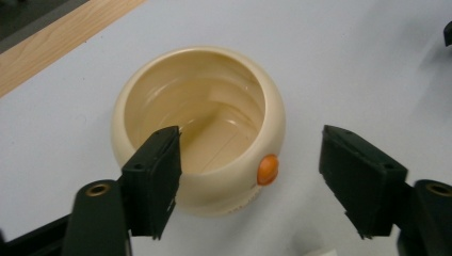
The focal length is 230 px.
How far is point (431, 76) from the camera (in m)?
0.252
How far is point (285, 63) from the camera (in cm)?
26.5
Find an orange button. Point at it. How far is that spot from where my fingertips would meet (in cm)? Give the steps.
Where the fingertips would meet: pixel (246, 143), depth ≈ 11.4 cm
Orange button: pixel (268, 170), depth ≈ 11.8 cm
Ahead = object depth - fingertip depth = 11.8 - 11.4 = 0.4 cm
Right of the fingertips ≈ 1.2 cm
Down from the fingertips ≈ 1.4 cm
Distance = √(ahead² + right² + down²) = √(0.4² + 1.2² + 1.4²) = 1.9 cm
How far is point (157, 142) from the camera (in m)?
0.086
